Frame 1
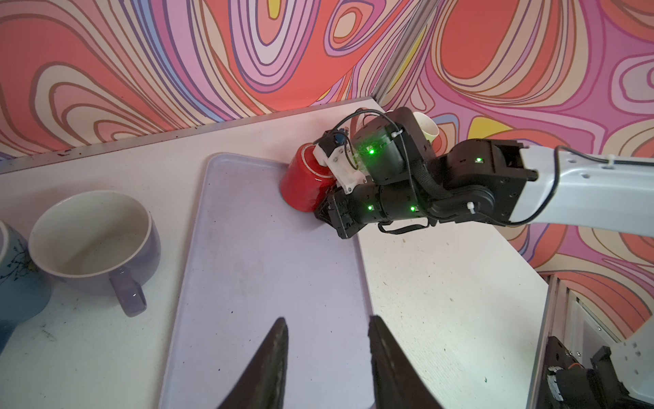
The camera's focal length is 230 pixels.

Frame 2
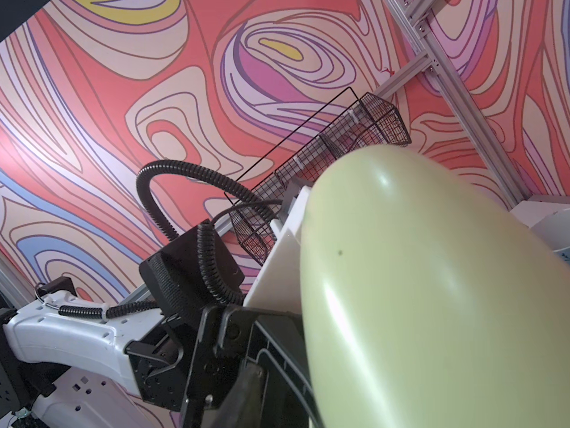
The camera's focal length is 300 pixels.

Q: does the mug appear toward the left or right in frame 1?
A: left
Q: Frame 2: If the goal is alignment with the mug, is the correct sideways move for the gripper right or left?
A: right
